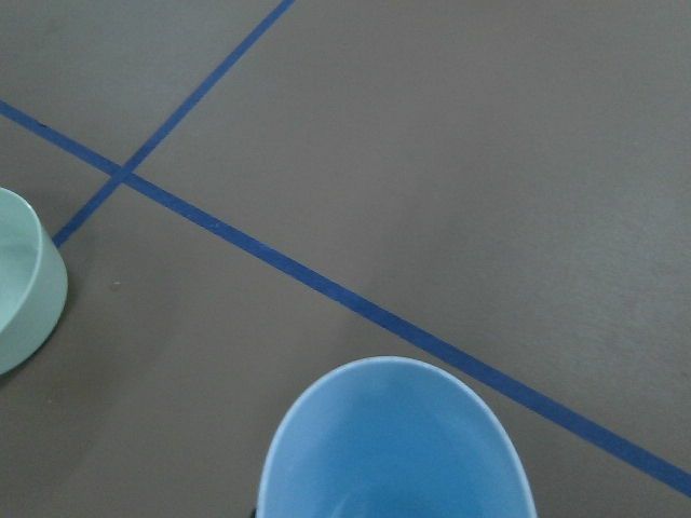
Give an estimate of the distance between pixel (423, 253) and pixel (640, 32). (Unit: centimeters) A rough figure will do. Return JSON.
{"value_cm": 25}
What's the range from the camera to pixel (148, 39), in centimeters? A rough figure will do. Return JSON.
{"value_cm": 42}
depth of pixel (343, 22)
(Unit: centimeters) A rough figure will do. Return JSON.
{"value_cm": 40}
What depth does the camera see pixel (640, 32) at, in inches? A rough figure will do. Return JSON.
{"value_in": 14}
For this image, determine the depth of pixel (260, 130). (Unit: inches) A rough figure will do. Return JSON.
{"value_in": 14}
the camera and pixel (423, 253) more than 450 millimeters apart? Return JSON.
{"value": false}
